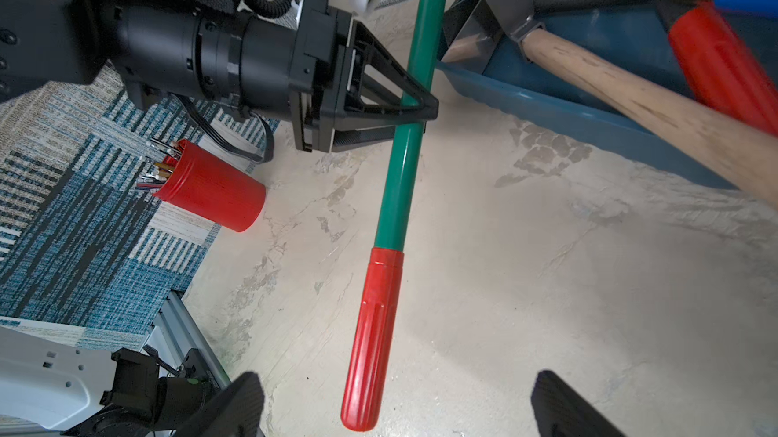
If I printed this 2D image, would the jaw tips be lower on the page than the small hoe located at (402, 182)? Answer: yes
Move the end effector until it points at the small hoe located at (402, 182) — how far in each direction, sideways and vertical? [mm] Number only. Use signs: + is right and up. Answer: (+2, +14)
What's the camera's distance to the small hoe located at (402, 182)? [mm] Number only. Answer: 225
